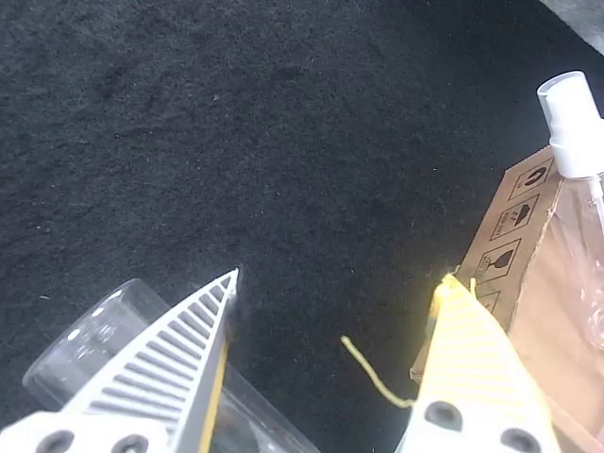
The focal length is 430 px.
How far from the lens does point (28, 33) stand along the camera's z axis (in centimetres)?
18.3

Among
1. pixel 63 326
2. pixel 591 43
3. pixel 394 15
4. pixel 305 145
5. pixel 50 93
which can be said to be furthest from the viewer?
pixel 591 43

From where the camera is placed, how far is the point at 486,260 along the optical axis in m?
0.20

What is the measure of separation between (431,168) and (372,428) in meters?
0.14

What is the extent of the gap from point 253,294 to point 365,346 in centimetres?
5.3

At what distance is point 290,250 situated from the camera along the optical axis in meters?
0.19

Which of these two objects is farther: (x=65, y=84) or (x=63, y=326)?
(x=65, y=84)

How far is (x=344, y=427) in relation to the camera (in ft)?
0.55

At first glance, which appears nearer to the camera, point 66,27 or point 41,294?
point 41,294

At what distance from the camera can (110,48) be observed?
194mm

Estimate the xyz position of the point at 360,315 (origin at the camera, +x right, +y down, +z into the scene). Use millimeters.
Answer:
(30, 41, 187)

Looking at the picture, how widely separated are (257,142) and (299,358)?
0.323 feet

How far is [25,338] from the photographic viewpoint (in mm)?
142

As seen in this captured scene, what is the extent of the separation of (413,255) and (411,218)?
0.02 metres

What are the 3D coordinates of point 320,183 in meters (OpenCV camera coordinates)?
(0.014, -0.018, 0.206)

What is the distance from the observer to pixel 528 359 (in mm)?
212

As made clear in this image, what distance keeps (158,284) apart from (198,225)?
2.9cm

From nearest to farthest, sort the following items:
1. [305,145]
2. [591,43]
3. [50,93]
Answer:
[50,93] → [305,145] → [591,43]

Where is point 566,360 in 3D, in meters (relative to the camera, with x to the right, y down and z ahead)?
(0.141, 0.072, 0.220)

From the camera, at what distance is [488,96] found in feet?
0.91

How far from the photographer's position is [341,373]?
17.4cm

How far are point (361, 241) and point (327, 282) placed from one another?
0.095 ft

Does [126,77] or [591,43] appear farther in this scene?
[591,43]
